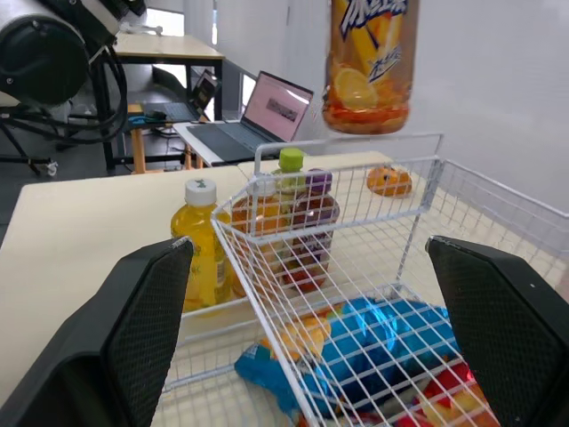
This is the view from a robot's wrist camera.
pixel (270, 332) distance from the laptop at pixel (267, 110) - 114 cm
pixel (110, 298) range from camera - 6 cm
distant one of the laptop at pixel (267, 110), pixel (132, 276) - The laptop at pixel (267, 110)
